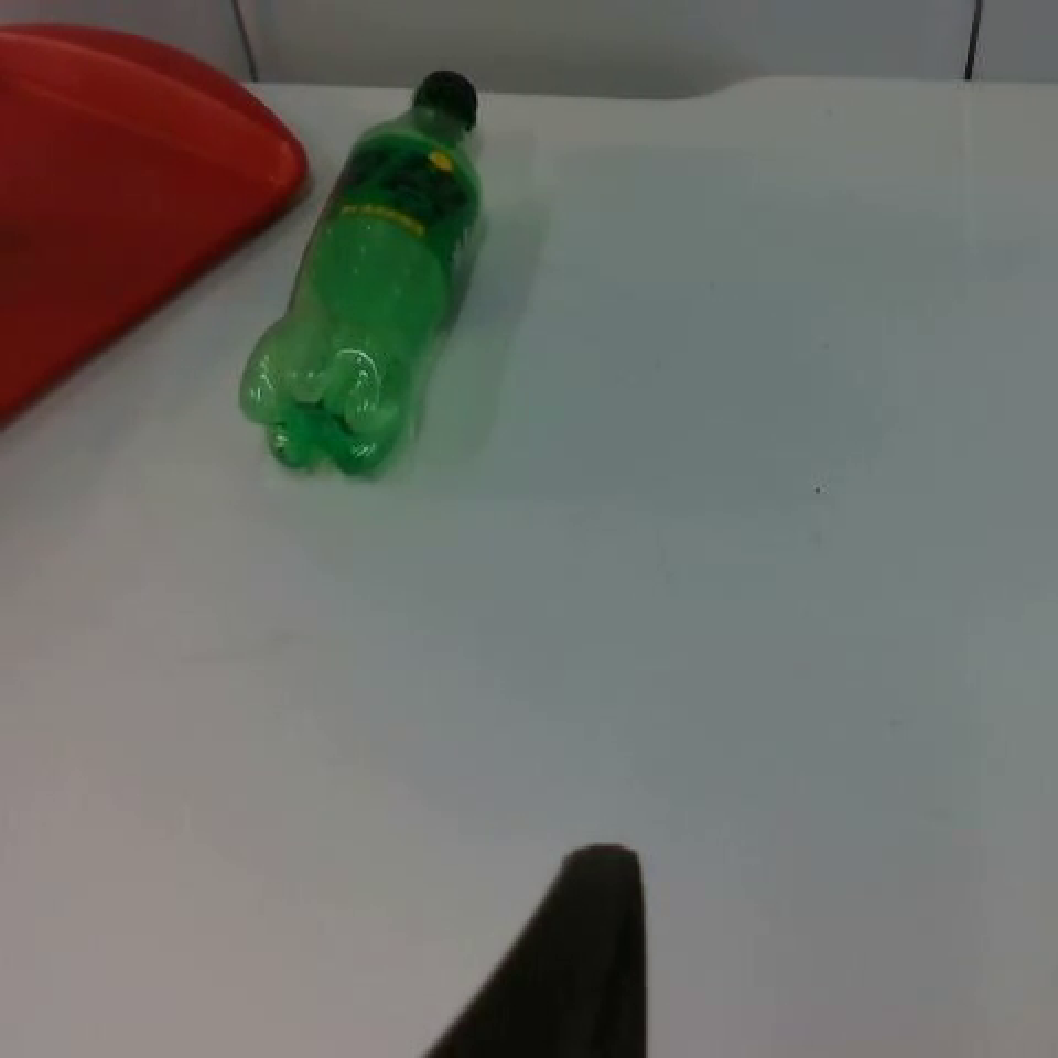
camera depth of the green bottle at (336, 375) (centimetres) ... 50.6
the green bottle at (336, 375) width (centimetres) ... 6.2
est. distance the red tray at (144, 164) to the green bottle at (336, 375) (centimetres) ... 25.0
